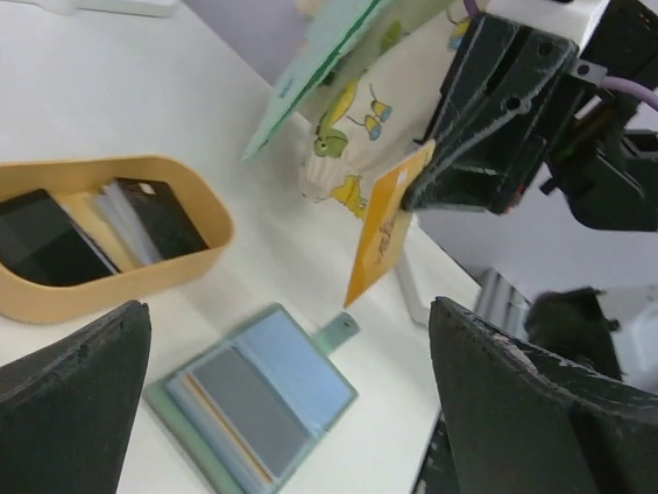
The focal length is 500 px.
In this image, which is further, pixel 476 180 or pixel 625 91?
pixel 625 91

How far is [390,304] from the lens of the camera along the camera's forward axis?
0.556 meters

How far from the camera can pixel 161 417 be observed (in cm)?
30.4

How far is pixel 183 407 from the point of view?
308 millimetres

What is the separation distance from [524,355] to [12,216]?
323mm

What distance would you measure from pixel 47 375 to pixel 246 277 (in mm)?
355

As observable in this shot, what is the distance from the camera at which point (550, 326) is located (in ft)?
1.543

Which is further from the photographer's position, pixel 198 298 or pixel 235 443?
pixel 198 298

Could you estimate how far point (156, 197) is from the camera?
397 mm

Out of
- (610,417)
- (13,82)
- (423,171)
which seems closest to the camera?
(610,417)

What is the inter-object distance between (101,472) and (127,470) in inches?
7.70

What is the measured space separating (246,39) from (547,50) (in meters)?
0.608

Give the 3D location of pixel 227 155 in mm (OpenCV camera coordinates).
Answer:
(-112, -101, 549)

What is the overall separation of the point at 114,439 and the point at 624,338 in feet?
1.413

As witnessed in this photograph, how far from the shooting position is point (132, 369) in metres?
0.125

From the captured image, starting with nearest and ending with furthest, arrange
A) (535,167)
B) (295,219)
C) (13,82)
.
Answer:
(535,167), (13,82), (295,219)

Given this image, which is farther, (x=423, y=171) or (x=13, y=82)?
(x=13, y=82)

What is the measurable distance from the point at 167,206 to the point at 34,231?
10.7cm

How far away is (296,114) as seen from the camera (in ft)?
2.339

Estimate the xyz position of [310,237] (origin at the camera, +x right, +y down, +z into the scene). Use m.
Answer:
(-0.021, -0.011, 0.543)

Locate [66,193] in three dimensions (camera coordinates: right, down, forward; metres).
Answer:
(-0.192, -0.039, 0.355)

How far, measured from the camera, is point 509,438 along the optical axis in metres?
0.095

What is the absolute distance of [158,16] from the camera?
2.192 feet
